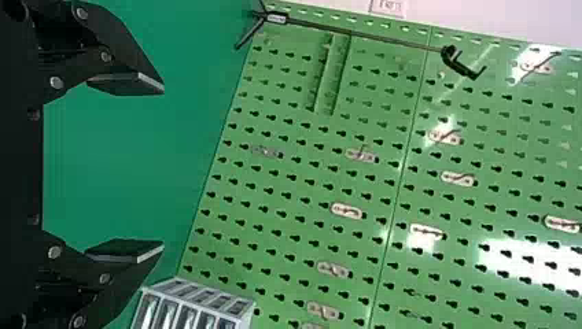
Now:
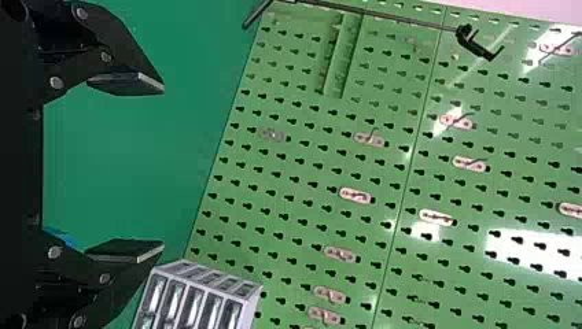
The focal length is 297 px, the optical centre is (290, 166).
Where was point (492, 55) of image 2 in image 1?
[475, 74]
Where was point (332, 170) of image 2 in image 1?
[324, 186]
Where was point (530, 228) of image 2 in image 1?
[518, 241]
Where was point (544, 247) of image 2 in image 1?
[532, 260]
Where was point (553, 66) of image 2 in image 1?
[534, 84]
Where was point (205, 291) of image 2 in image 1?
[197, 310]
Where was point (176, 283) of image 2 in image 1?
[168, 302]
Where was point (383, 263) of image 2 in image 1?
[375, 278]
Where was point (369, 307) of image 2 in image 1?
[362, 323]
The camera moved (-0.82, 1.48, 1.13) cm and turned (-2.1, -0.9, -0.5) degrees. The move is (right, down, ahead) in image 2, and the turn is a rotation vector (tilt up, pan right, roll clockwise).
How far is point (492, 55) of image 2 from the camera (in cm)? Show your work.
Same point in image 1: (475, 74)
Lens distortion: small
Without the rotation = (475, 74) rotated by (2.1, 0.9, 0.5) degrees = (485, 63)
Disparity in y = 63 - 55 = 8 px, too small to triangulate
Estimated depth ≈ 65.6 cm
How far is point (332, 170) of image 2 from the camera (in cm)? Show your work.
Same point in image 1: (324, 186)
Lens distortion: small
Without the rotation = (324, 186) rotated by (2.1, 0.9, 0.5) degrees = (329, 175)
Disparity in y = 175 - 170 = 5 px, too small to triangulate
Estimated depth ≈ 77.1 cm
